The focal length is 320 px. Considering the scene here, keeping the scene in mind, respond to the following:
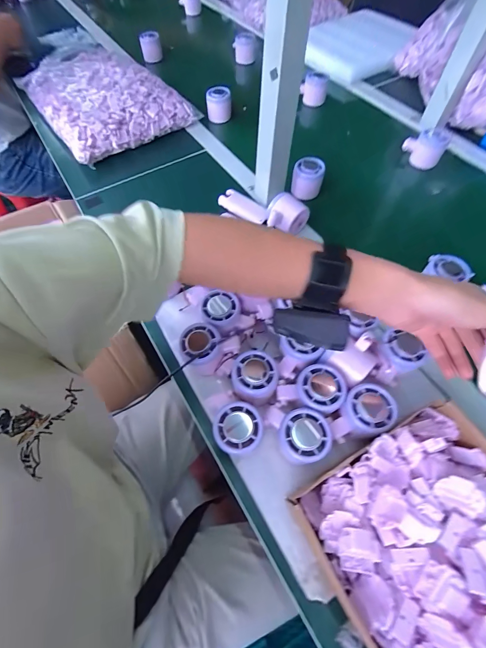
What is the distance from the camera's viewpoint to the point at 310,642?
0.648m

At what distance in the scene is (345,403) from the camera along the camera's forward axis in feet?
1.206

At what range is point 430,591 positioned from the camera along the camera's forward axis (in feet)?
0.904

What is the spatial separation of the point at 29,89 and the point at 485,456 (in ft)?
3.988

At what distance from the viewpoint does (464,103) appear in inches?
26.56

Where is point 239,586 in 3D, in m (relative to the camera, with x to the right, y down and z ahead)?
(-0.005, 0.354, 0.435)

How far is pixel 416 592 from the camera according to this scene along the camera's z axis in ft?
0.925

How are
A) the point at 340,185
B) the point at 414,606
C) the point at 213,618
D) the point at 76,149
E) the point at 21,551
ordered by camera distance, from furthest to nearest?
1. the point at 340,185
2. the point at 76,149
3. the point at 213,618
4. the point at 414,606
5. the point at 21,551

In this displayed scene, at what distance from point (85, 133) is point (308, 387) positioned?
686mm

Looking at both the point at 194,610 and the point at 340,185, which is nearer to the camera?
the point at 194,610

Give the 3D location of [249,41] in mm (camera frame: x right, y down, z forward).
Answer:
(14, -747, 836)

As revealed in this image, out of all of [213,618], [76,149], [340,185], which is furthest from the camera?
[340,185]

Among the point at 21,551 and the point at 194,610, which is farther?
the point at 194,610

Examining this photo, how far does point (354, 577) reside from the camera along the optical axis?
29.9 cm

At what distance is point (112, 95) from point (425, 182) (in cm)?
73.8

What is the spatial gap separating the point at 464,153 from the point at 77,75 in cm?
90.4

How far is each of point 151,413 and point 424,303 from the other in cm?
45.6

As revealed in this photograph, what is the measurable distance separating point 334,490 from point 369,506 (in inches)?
1.29

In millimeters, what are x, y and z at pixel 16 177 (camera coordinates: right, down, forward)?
(-757, -489, 1022)

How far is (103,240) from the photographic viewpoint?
0.792ft

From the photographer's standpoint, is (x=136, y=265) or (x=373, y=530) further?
(x=373, y=530)

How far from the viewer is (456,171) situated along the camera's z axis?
70.7 cm

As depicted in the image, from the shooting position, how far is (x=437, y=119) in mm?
710
